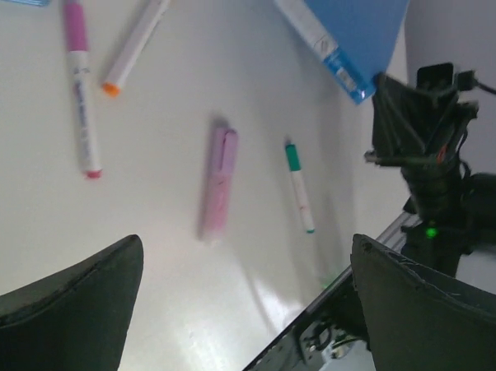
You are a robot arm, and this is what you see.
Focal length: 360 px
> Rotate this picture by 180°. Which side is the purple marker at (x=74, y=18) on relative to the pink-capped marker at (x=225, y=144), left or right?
right
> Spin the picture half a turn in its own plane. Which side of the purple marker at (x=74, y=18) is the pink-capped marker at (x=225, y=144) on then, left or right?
left
